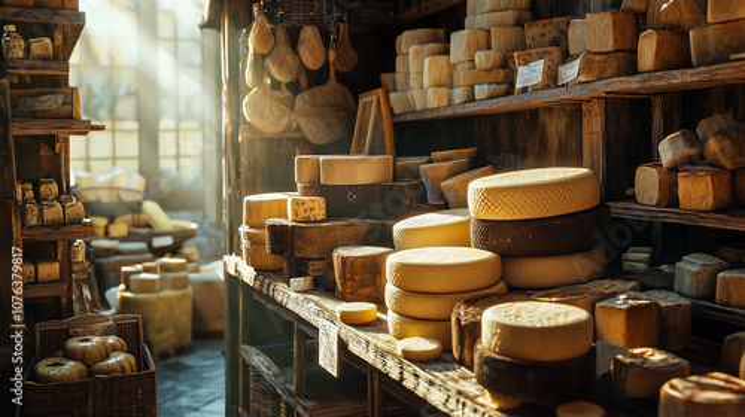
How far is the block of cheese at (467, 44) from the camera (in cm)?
292.0
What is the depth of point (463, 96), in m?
2.939
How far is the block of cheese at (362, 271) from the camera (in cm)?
253.7
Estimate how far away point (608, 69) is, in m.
2.207
